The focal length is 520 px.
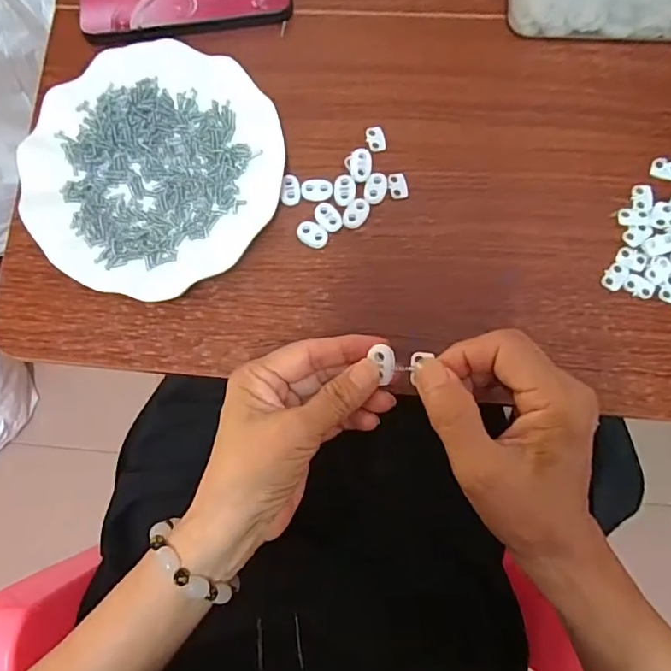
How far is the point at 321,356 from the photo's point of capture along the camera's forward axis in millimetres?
294

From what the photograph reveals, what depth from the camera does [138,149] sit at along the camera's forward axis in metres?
0.380

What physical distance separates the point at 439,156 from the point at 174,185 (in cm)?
19.2

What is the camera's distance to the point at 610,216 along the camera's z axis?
0.381 metres

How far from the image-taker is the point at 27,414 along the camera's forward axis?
0.818m

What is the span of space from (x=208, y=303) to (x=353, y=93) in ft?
0.617

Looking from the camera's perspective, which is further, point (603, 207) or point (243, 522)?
point (603, 207)

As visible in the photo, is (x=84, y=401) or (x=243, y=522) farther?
(x=84, y=401)

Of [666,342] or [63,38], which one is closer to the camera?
[666,342]

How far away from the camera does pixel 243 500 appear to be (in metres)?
0.251

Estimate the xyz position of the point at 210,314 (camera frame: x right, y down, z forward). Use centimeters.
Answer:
(-9.0, -1.4, 36.4)

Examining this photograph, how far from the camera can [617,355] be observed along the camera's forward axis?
1.180 ft

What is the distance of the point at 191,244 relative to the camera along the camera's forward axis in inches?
14.25

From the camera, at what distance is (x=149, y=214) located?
14.58 inches

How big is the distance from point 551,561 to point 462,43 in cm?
35.6

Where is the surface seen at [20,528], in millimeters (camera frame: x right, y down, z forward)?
(-561, 343, 857)

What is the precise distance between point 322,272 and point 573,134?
0.196 metres

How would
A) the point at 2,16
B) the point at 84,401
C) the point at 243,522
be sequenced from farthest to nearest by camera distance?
1. the point at 84,401
2. the point at 2,16
3. the point at 243,522

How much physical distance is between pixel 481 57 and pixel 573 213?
13.3 cm

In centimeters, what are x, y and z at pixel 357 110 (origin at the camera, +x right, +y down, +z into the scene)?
(1.4, -16.3, 39.4)

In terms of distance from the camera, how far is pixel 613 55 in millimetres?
406

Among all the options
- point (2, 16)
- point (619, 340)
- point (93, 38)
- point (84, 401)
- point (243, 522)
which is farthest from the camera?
point (84, 401)

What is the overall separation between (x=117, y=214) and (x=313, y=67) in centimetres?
18.4
